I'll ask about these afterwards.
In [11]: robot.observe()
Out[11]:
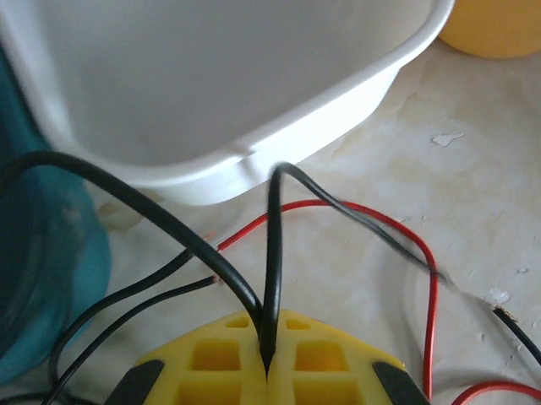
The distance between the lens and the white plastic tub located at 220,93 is 18 centimeters.
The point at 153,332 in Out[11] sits 15 centimeters from the camera.
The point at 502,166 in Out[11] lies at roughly 16 centimeters from the camera.
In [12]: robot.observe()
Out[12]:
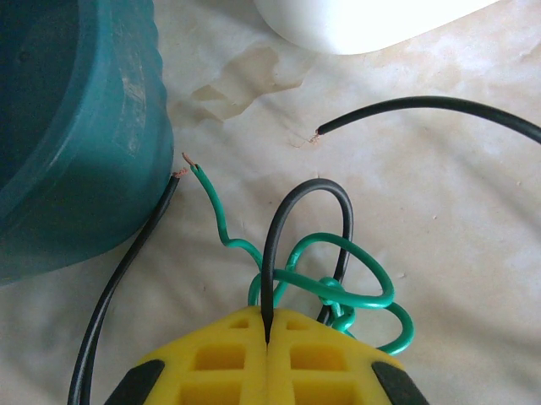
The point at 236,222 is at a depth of 12 centimeters.
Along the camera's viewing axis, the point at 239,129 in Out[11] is 18 centimeters out.
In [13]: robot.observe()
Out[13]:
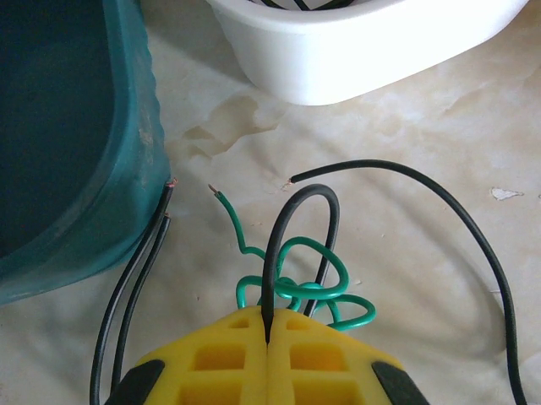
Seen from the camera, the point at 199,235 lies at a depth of 15 centimeters.
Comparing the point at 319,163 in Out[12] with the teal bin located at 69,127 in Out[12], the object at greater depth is the point at 319,163 in Out[12].
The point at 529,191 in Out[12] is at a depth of 11 centimeters.
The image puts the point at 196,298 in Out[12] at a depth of 12 centimeters.
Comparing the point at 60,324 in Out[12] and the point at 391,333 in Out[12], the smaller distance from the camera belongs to the point at 391,333 in Out[12].
